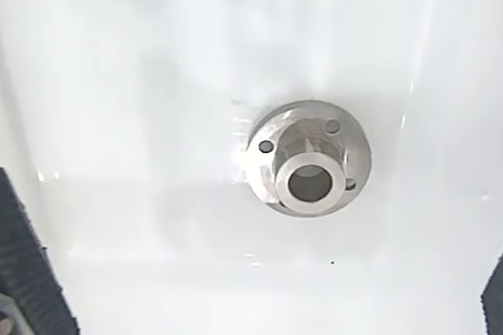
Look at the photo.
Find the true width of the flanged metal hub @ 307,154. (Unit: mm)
55
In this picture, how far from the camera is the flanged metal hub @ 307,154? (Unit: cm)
20.2
